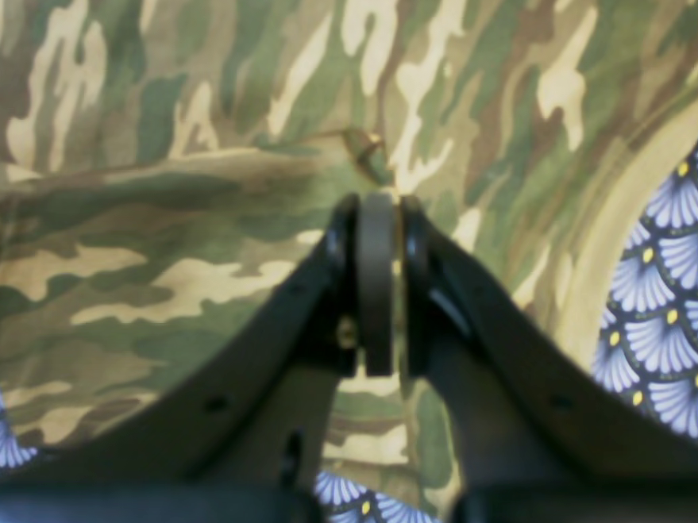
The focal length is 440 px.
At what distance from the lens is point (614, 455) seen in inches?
1.87

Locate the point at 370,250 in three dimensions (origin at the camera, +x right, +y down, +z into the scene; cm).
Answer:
(0.5, -0.2, 9.1)

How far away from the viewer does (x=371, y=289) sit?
3.59 inches

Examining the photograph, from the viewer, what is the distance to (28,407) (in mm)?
222

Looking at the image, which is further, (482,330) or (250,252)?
(250,252)

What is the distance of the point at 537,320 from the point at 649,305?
0.05m

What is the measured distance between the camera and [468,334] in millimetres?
74

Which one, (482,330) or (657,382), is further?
(657,382)

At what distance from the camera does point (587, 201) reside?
0.569 ft

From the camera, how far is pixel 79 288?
214mm

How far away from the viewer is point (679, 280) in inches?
6.86

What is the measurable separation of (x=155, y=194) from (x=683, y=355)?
246mm

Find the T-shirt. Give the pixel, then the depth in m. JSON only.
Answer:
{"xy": [201, 86], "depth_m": 0.200}

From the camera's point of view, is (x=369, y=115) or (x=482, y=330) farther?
(x=369, y=115)

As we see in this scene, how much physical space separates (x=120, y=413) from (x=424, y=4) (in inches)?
9.09

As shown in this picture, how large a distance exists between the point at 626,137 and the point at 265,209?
0.517ft

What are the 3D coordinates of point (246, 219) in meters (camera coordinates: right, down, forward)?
(-0.045, -0.019, 0.201)

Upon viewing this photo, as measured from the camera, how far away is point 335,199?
191 mm
